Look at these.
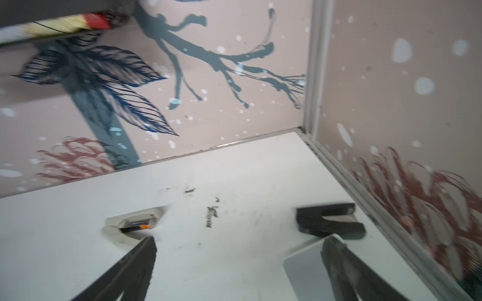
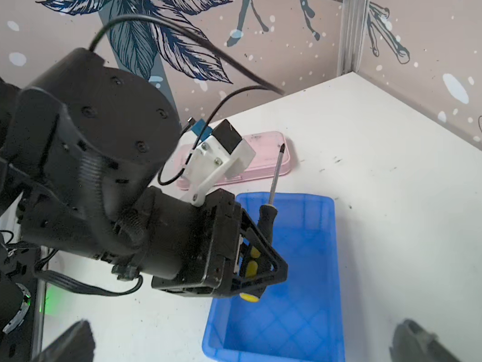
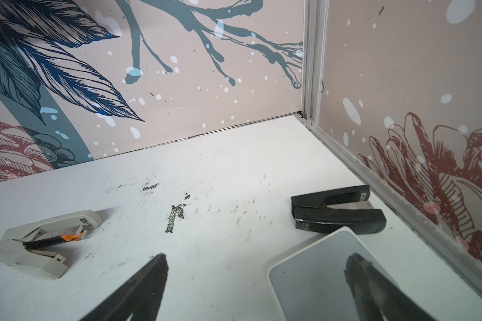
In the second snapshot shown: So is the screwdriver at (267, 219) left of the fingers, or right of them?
right
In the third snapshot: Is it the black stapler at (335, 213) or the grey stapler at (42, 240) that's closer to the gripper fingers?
the black stapler
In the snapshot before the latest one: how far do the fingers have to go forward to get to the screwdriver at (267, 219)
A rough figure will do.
roughly 181 mm
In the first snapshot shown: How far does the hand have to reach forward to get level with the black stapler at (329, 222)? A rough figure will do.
roughly 140 mm
